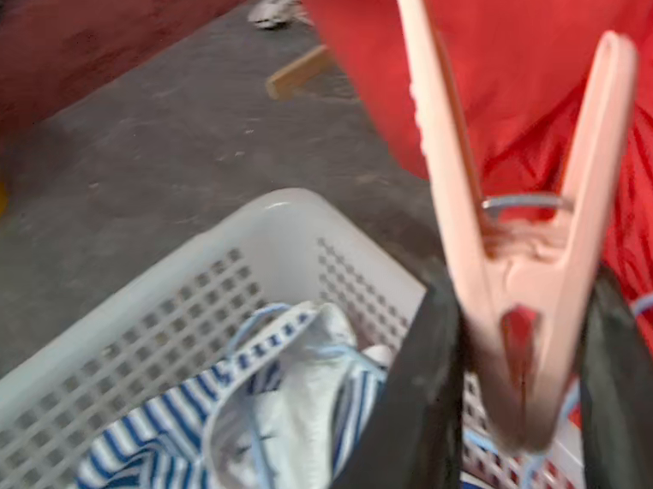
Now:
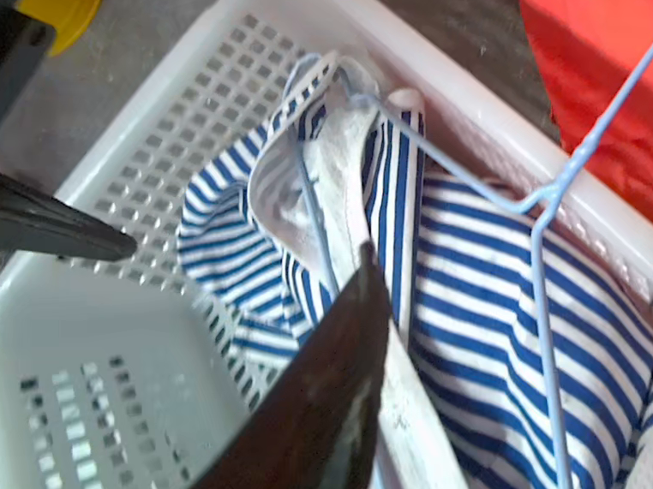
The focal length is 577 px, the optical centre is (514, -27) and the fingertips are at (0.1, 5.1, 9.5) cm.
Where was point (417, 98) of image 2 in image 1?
[391, 356]
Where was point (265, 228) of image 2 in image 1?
[216, 481]
